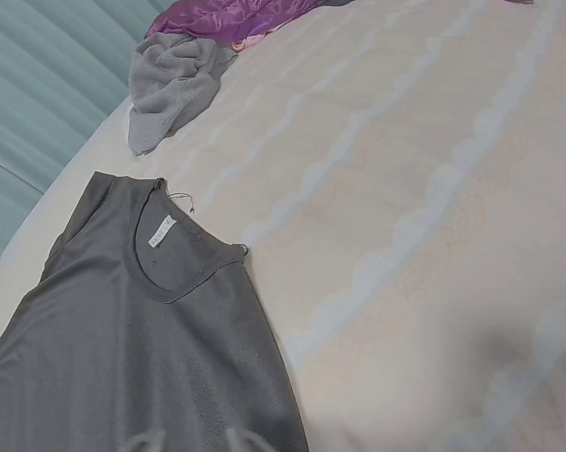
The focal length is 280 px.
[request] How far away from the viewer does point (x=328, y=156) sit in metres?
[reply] Approx. 0.203 meters.
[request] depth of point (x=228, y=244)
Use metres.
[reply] Approx. 0.190 meters.
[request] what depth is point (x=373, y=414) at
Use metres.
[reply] Approx. 0.099 meters.
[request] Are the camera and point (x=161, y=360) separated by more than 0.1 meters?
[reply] Yep.
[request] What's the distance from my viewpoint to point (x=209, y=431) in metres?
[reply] Approx. 0.109 meters.
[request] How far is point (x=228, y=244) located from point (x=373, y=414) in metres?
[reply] Approx. 0.132 meters.
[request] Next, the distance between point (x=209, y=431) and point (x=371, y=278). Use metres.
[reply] Approx. 0.106 meters.
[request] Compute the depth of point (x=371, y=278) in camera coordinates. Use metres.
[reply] Approx. 0.137 meters.
